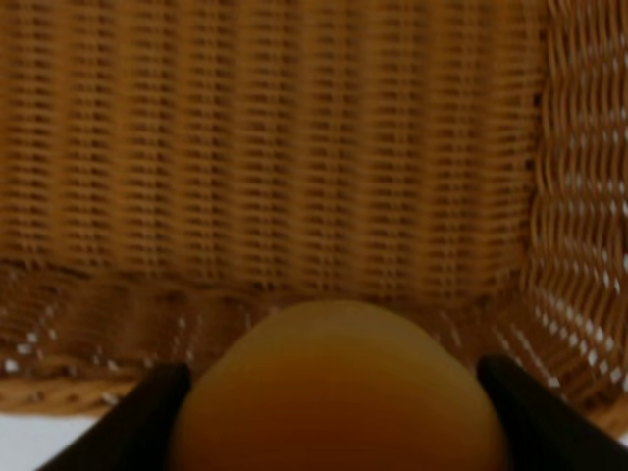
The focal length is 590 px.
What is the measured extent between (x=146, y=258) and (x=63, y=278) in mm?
34

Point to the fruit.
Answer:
(338, 392)

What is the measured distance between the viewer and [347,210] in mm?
254

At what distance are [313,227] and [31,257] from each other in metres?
0.12

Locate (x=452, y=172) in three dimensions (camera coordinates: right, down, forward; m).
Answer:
(0.059, -0.029, 0.251)

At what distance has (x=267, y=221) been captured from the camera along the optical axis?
0.833ft

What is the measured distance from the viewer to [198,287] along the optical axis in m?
0.25

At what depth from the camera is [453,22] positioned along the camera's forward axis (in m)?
0.24

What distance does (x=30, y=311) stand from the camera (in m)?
0.23

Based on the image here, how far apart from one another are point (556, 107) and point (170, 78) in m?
0.16

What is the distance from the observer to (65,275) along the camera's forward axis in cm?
25.1

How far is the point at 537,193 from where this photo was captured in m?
0.25

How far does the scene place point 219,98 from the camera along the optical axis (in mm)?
247

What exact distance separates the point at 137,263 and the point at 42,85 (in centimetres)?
8.2

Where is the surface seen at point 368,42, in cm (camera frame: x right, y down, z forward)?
(2.3, -8.1, 24.5)
